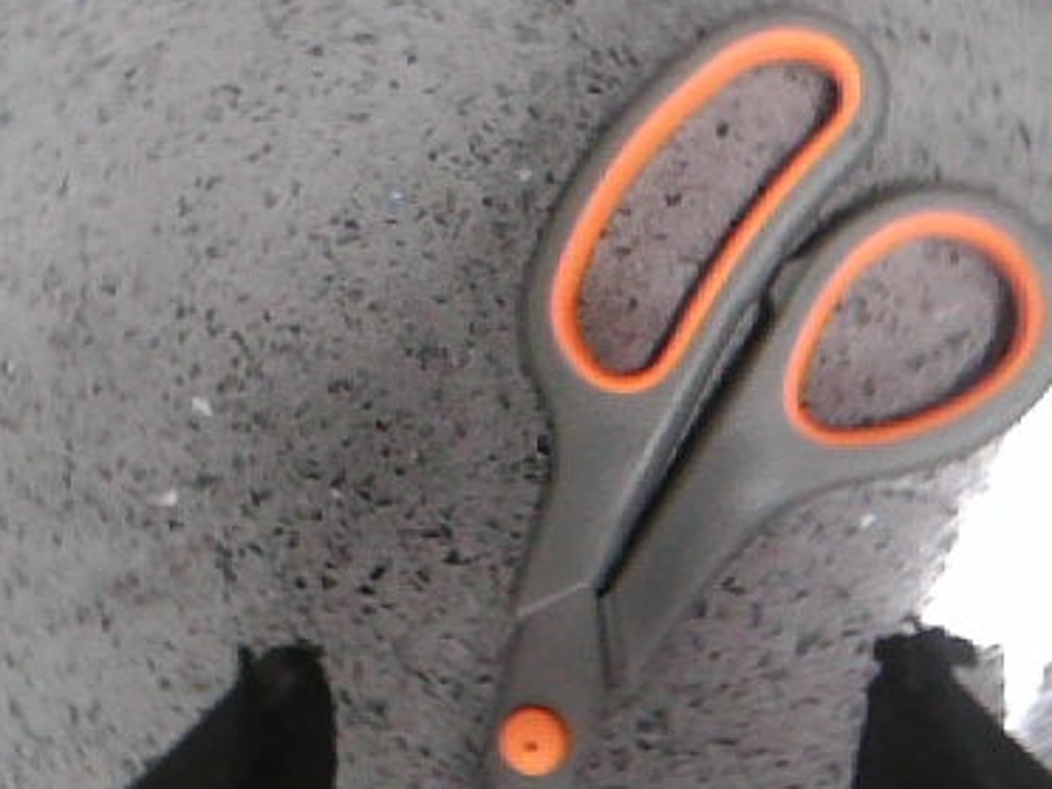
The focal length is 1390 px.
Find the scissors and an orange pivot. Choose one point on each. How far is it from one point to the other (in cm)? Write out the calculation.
Scissors: pixel (685, 448), depth ≈ 21.9 cm
Orange pivot: pixel (533, 736), depth ≈ 21.4 cm
Difference in the image plane ≈ 5.0 cm
Depth difference = 21.9 − 21.4 = 0.5 cm
Total distance = √(difference in the image plane² + depth difference²) = √(5.0² + 0.5²) = 5.0 cm
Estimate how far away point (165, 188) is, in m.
0.236
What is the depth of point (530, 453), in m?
0.228
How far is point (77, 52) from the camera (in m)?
0.240
